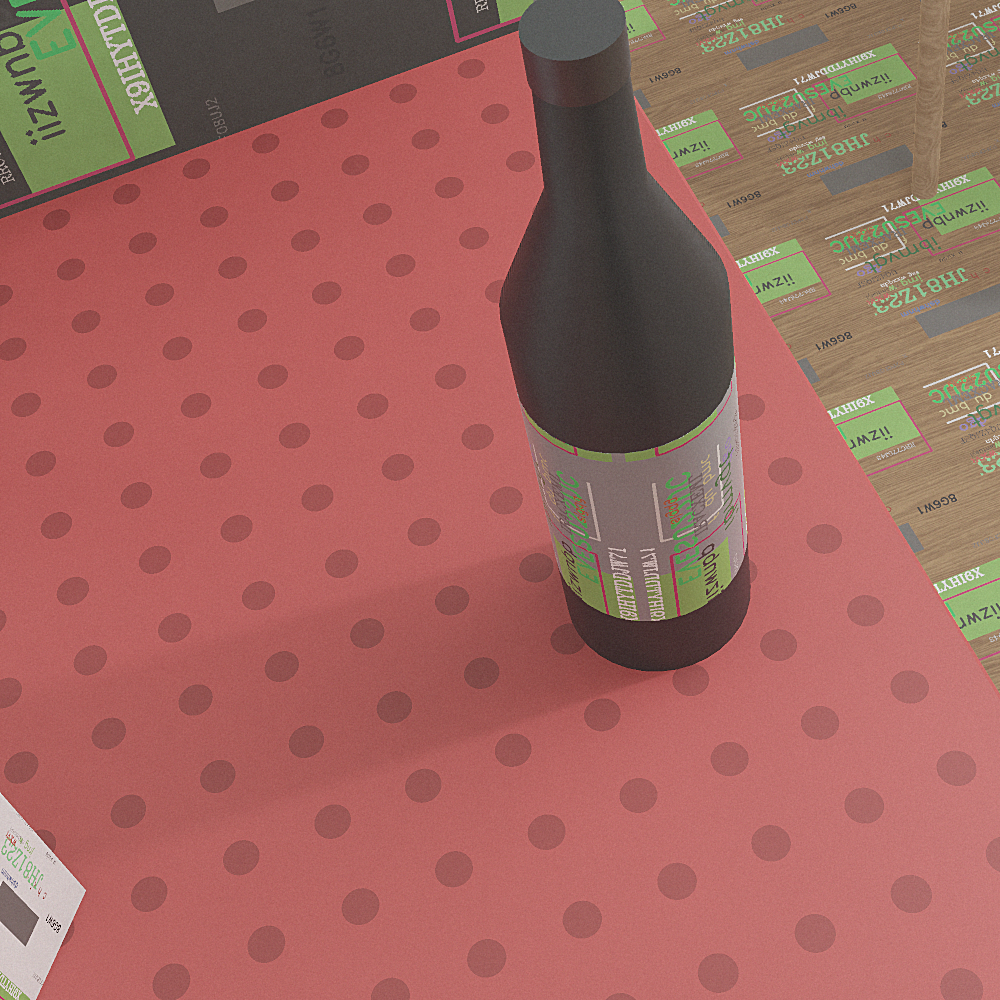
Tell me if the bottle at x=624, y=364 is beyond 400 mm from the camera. Yes.
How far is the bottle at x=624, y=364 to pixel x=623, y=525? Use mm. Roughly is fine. 87 mm.
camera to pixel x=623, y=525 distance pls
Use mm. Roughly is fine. 633 mm.
